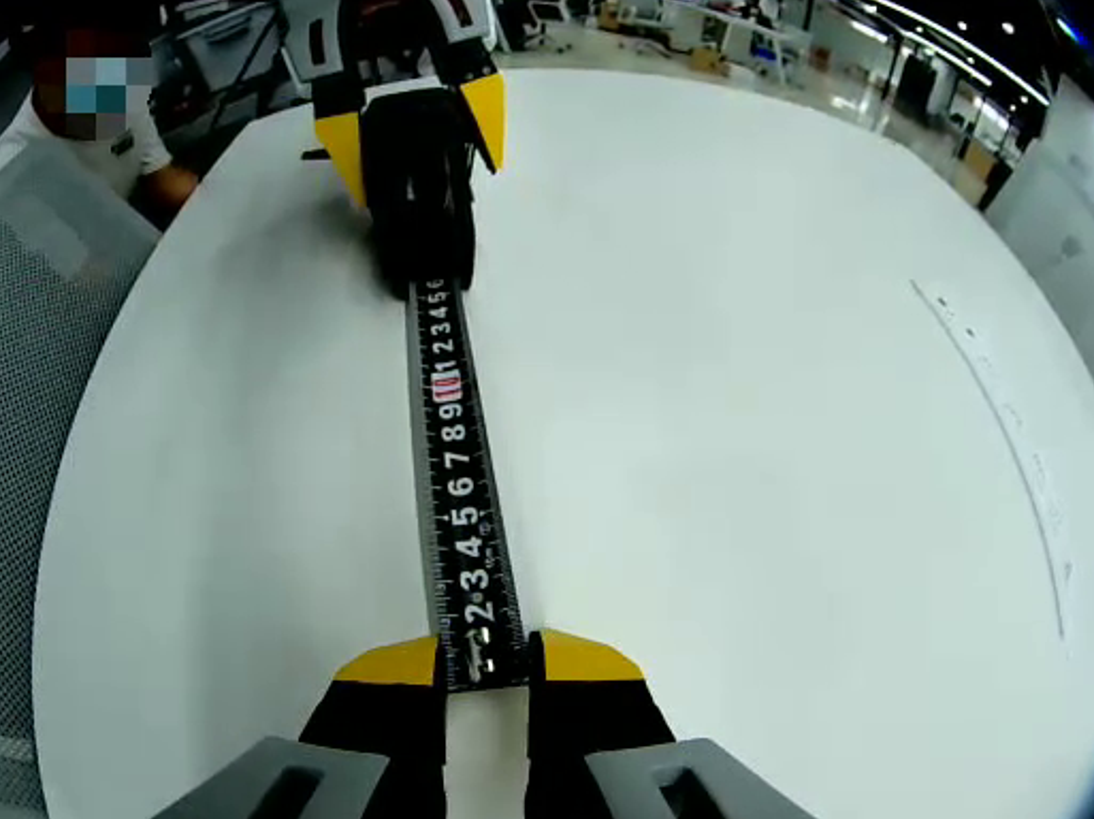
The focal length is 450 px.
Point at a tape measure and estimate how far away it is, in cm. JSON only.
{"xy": [478, 621], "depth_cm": 11.6}
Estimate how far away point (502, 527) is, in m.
0.13
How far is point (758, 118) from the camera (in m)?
0.38
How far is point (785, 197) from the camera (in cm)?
26.9
